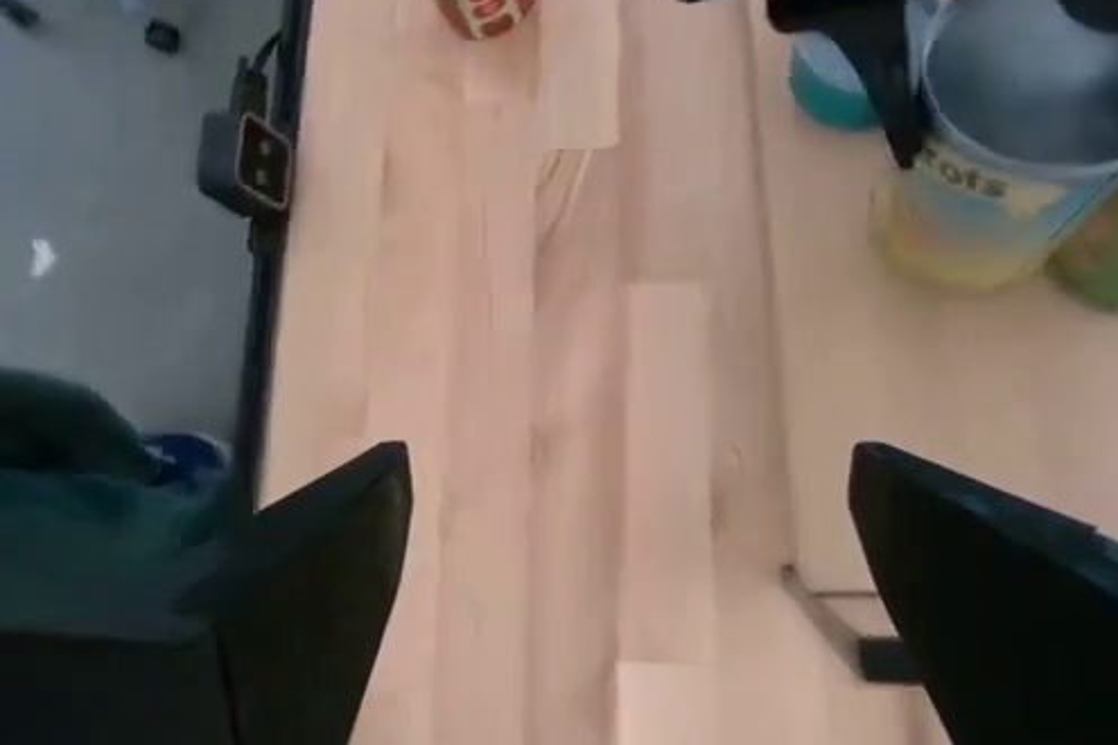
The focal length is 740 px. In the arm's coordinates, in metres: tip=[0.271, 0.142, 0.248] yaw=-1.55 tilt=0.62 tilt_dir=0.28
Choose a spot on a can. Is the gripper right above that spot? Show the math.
Can: pixel (1062, 100)
Where the gripper would land: (689, 508)
Error right in the picture ≈ 0.110 m
Error up in the picture ≈ 0.105 m
Picture right, in the arm's axes = (cos(yaw), sin(yaw)) = (cos(-1.55), sin(-1.55)) = (0.021, -1.000)
Picture up, in the arm's axes = (-sin(yaw), cos(yaw)) = (1.000, 0.021)
Move = error right × picture right + error up × picture up = 0.110 × (0.021, -1.000) + 0.105 × (1.000, 0.021) = (0.107, -0.108) m
Target = tip + move = (0.271, 0.142) + (0.107, -0.108) = (0.378, 0.034) m
Distance to move = √(0.107² + (-0.108)²) = 0.152 m
Lined up (within 0.02 m)? 0.152 ≥ 0.02, so no
